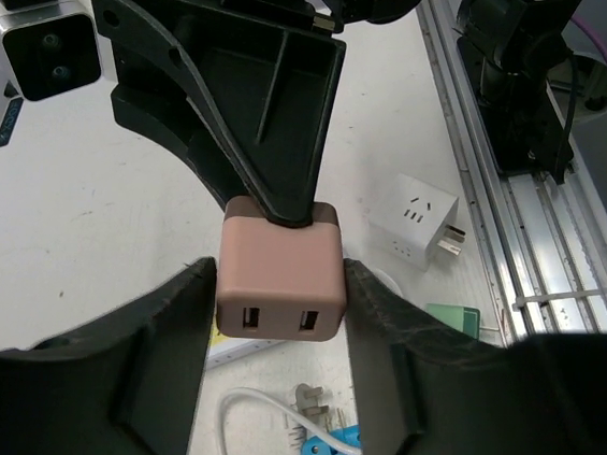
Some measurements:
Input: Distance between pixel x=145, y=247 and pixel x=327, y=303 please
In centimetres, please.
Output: approximately 43.0 cm
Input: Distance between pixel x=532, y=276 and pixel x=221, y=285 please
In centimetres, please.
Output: approximately 35.2 cm
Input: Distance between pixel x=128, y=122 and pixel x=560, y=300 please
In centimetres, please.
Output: approximately 37.1 cm
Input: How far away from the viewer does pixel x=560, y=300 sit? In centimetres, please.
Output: approximately 37.2 cm
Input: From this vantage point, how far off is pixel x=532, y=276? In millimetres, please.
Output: approximately 388 mm
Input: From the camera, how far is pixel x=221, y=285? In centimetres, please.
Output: approximately 12.5 cm
